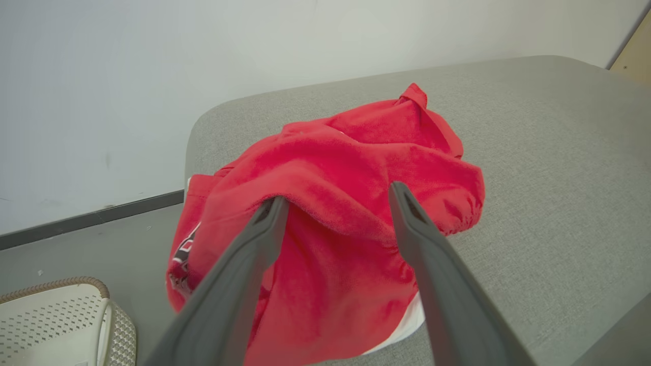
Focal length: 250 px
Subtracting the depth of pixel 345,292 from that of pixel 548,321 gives 72 millimeters.
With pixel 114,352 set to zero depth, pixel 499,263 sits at -120 millimeters.
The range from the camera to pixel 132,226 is 616 millimeters.
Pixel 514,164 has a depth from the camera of 300 millimeters.
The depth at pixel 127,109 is 524 millimeters.
